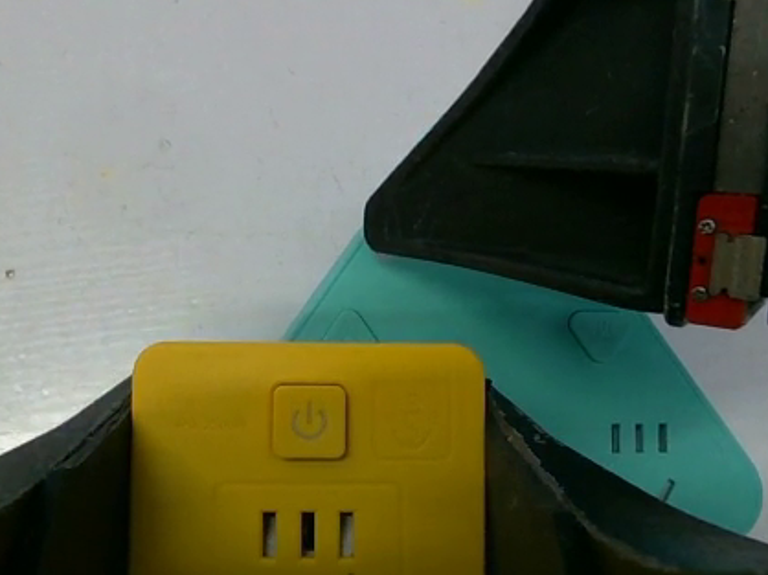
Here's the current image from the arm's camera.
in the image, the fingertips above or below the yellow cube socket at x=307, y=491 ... above
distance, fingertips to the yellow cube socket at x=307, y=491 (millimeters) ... 36
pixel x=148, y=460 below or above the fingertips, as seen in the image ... below
